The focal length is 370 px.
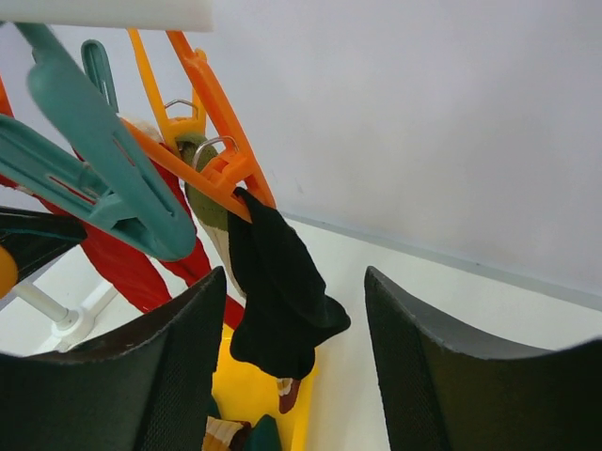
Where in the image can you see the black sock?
(273, 282)

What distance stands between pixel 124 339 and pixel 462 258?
55.5 cm

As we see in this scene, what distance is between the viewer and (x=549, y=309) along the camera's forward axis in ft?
1.520

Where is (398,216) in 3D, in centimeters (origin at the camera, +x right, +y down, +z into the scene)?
(15.2, -1.5, 56.6)

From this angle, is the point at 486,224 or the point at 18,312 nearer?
the point at 486,224

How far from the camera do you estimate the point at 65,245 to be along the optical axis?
8.84 inches

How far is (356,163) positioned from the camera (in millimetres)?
535

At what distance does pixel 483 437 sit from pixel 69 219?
0.244m

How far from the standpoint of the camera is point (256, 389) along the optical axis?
1.558ft

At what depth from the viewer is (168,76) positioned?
0.616 m

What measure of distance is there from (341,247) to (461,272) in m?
0.186

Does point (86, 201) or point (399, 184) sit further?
point (399, 184)

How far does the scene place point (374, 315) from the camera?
13.1 centimetres

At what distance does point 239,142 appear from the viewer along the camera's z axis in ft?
0.524

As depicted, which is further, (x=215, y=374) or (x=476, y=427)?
(x=215, y=374)

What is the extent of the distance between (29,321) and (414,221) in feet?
2.243

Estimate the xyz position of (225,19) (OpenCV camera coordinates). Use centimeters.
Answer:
(-9.7, -27.0, 47.6)

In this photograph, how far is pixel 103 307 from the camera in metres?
0.634
